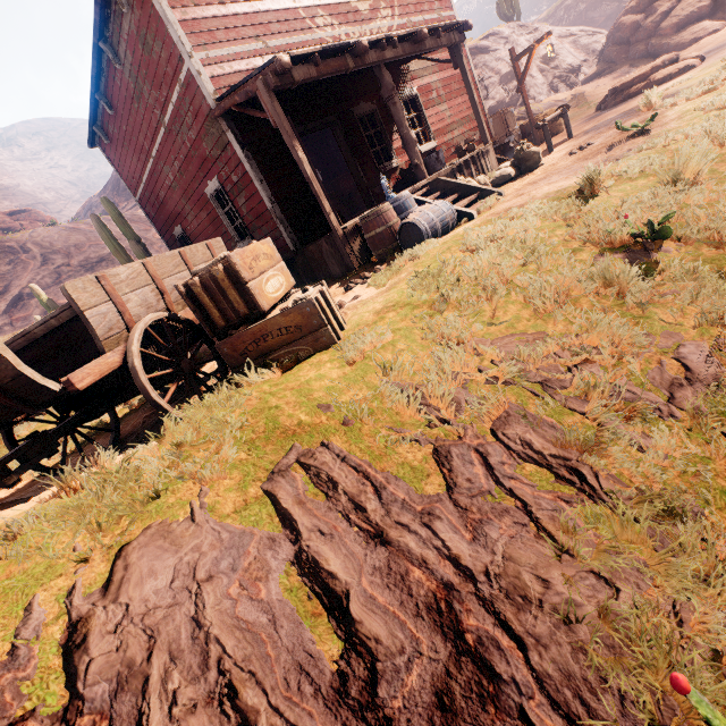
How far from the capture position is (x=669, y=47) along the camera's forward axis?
19531 millimetres

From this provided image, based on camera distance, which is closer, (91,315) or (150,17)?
(91,315)

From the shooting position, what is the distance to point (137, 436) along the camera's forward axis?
4371mm

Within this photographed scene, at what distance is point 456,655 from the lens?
4.73ft

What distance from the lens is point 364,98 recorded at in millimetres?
9750

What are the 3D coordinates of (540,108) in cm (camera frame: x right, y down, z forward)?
(1022, -1467, 2091)

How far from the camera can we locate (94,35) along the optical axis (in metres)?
8.34

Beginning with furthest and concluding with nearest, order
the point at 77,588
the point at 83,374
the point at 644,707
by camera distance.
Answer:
the point at 83,374 → the point at 77,588 → the point at 644,707

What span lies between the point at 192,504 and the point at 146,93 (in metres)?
10.9

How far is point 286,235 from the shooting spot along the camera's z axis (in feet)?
27.5

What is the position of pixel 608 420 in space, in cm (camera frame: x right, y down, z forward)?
(148, 34, 218)

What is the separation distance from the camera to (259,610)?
4.75 ft

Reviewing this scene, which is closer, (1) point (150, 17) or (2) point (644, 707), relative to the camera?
(2) point (644, 707)

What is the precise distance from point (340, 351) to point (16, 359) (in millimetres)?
2311

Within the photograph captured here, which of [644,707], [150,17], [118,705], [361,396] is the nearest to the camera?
[118,705]

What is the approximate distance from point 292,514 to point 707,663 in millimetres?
1692

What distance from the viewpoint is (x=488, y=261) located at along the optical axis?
3861 millimetres

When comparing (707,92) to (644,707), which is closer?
(644,707)

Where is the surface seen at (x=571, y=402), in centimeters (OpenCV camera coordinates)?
(128, 24, 224)

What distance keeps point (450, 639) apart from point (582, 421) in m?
1.42

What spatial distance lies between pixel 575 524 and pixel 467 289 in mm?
2378

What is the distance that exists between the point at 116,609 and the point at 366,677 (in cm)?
103

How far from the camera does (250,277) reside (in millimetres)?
3348
